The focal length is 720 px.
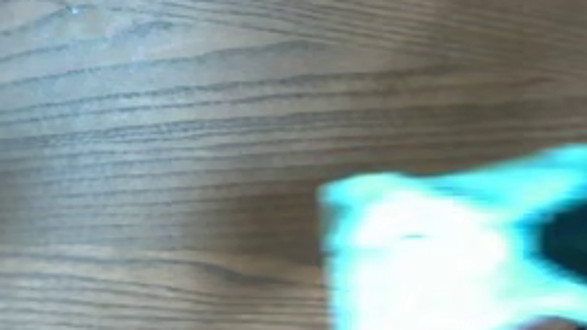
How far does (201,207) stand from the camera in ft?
1.242

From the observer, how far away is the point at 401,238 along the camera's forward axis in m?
0.297

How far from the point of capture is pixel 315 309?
415 mm

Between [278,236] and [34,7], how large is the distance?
17.9 centimetres

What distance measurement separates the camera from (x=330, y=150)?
0.413 metres

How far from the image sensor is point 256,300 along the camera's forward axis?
1.302 ft

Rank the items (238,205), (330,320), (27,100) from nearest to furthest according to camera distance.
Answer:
(27,100) → (238,205) → (330,320)

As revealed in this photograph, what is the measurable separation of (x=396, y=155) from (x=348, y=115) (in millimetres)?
40

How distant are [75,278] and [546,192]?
0.723ft

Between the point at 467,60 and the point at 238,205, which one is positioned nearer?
the point at 238,205

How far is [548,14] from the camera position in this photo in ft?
1.576

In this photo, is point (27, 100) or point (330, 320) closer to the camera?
point (27, 100)

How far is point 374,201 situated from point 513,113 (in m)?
0.210

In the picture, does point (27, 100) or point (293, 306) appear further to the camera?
point (293, 306)

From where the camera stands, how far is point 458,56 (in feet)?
1.475

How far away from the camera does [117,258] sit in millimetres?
359

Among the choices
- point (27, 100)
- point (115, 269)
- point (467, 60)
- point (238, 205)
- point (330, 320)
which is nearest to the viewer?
point (27, 100)

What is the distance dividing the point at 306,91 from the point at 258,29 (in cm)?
4.4

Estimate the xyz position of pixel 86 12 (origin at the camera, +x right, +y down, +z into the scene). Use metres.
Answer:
(-0.103, -0.076, 0.343)

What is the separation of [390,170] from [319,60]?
0.078 meters

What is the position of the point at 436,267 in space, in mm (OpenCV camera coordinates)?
(56, 41, 303)

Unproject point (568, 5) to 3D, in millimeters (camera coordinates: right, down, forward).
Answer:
(174, -104, 488)

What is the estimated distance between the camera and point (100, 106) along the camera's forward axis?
0.349 m
